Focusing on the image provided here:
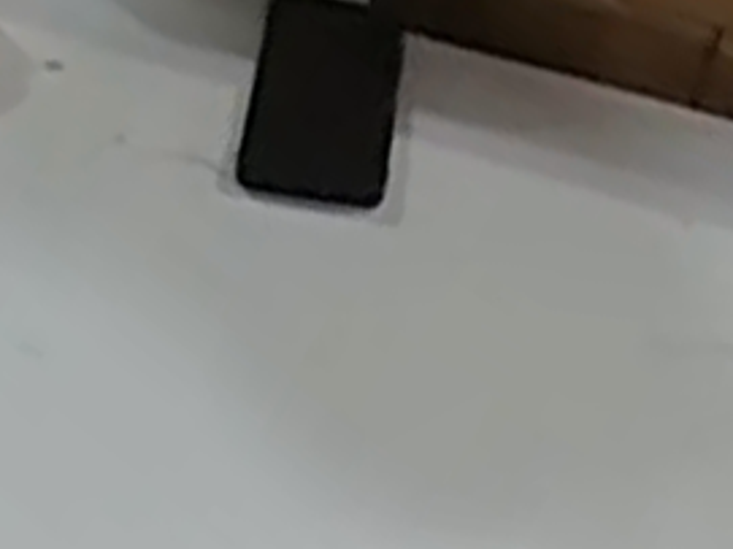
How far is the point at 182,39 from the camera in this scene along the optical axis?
3.443 ft

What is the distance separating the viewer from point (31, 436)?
79.4 centimetres

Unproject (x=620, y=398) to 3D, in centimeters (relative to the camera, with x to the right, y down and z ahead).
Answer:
(11.6, 5.7, 86.2)

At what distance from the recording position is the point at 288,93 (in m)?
1.012

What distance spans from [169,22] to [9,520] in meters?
0.384

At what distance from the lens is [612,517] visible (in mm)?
804

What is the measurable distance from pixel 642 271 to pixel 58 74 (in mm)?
327

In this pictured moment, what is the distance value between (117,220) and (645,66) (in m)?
0.322

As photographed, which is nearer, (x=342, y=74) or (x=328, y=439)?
(x=328, y=439)

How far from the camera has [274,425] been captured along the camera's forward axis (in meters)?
0.814

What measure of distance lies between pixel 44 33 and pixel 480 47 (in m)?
0.246

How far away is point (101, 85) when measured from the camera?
3.293 feet

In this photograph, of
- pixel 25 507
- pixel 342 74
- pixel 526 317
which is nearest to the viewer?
pixel 25 507

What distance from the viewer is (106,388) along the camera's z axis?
0.815 m

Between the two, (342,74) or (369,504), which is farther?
(342,74)

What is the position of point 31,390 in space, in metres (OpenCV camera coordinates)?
(-0.147, 0.051, 0.816)

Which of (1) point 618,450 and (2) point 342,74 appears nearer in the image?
(1) point 618,450

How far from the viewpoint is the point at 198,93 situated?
101.3cm

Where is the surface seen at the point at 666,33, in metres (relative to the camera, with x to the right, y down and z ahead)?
(0.167, -0.134, 1.056)

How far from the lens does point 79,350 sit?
32.90 inches

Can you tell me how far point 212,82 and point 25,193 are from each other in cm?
14.5

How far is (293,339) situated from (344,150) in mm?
158

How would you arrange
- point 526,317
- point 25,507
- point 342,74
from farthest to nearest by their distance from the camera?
point 342,74, point 526,317, point 25,507
